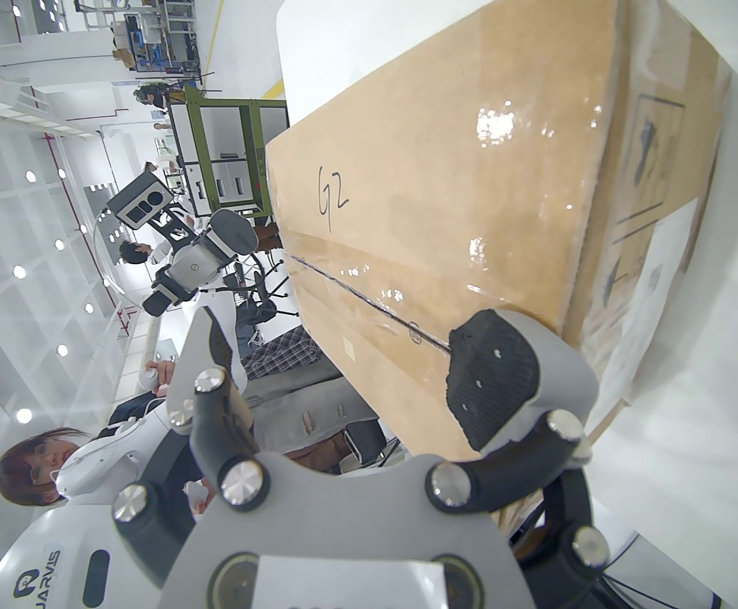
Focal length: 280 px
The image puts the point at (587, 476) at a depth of 0.248 metres.
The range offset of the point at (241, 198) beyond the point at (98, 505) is 1.542 metres.
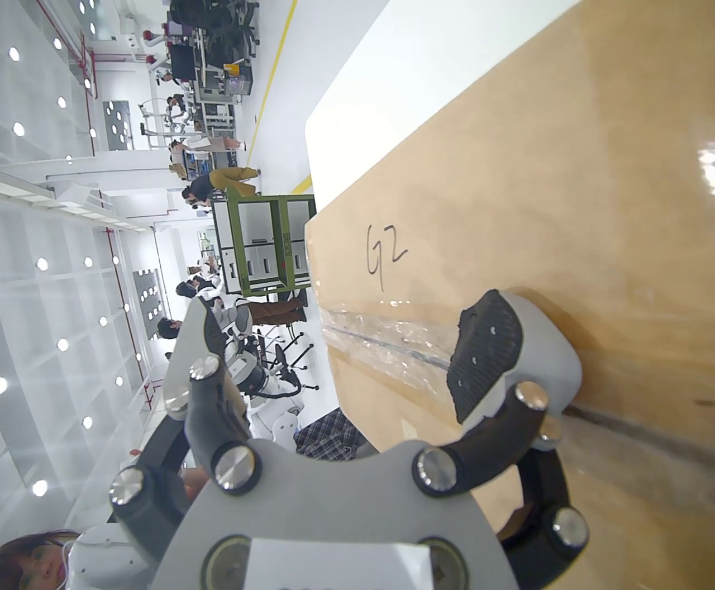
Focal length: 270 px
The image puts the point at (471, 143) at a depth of 0.093 metres.
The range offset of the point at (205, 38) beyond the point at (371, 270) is 2.896 metres.
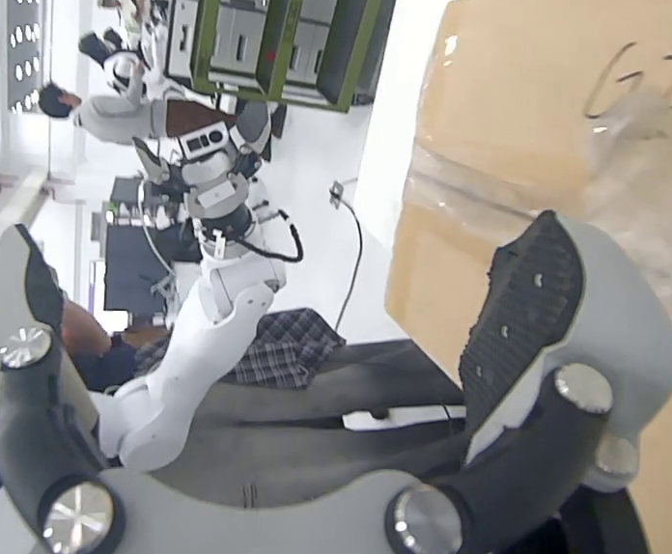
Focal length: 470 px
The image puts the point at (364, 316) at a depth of 2.121 metres.
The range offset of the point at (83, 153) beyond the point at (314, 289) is 2.980 metres.
